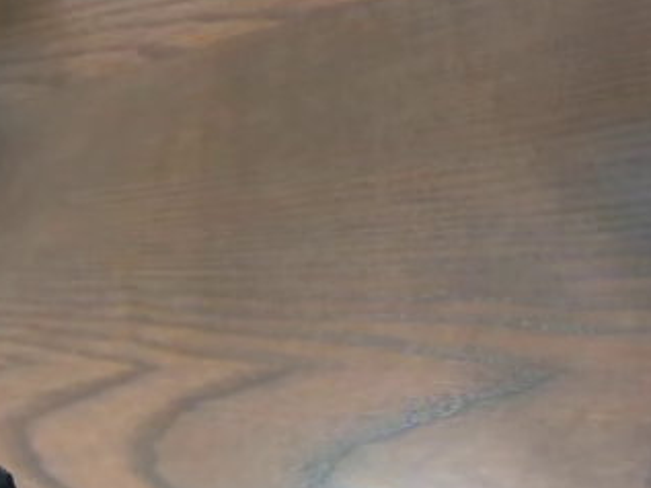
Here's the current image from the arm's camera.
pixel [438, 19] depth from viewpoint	12 in
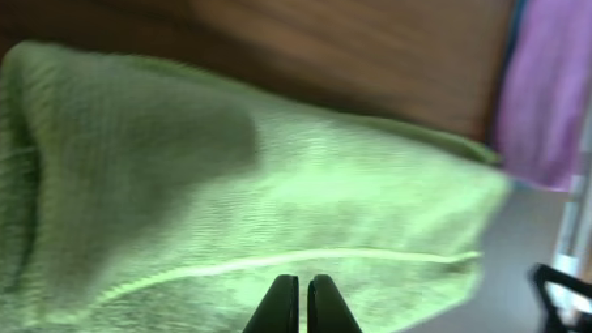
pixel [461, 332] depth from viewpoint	15 in
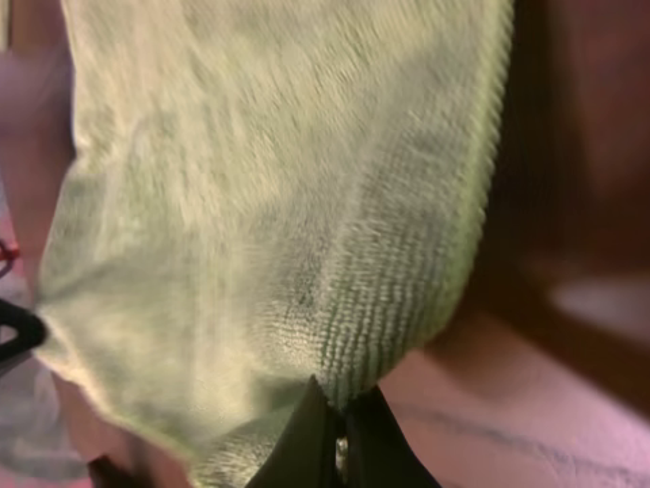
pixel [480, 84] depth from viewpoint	3 in
